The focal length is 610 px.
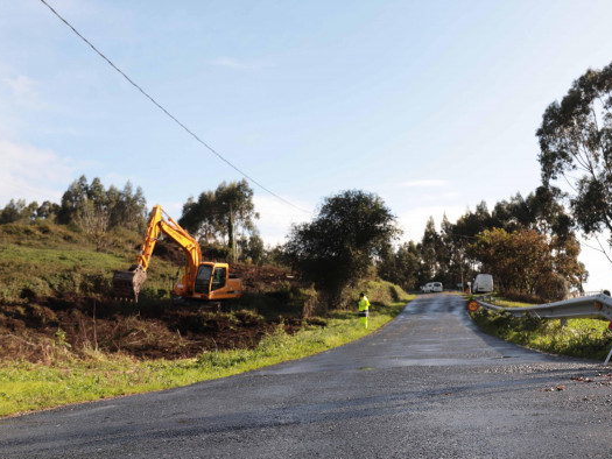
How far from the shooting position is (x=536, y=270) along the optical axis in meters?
56.4

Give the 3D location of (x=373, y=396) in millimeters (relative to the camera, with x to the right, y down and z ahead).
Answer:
(759, 1870, 6692)

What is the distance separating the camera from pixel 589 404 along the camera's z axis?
5.12m

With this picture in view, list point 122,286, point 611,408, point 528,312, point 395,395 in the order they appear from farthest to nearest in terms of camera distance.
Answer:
point 122,286
point 528,312
point 395,395
point 611,408

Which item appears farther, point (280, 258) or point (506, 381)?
point (280, 258)

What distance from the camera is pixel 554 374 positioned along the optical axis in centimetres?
759

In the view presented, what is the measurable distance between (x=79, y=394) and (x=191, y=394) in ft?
6.42

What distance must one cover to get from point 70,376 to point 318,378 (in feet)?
18.7

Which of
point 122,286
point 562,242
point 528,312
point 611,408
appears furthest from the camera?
point 562,242

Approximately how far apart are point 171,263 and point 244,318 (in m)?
15.5

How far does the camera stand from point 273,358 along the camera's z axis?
15.8 metres

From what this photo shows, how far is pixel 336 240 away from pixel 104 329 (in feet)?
72.9

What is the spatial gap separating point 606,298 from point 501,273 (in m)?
50.7

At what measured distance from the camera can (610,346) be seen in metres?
10.0

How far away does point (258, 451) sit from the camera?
430cm

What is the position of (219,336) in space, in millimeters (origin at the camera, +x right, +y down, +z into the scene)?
(-3319, 4195, 24149)

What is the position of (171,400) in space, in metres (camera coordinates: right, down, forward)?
(-1.70, 2.20, 7.95)

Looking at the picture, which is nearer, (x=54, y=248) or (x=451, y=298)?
(x=54, y=248)

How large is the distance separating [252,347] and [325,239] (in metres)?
23.3

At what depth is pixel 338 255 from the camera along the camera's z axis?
41.9 meters

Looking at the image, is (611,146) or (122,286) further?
(611,146)

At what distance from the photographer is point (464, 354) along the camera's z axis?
12.3 m

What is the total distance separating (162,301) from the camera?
30834 millimetres
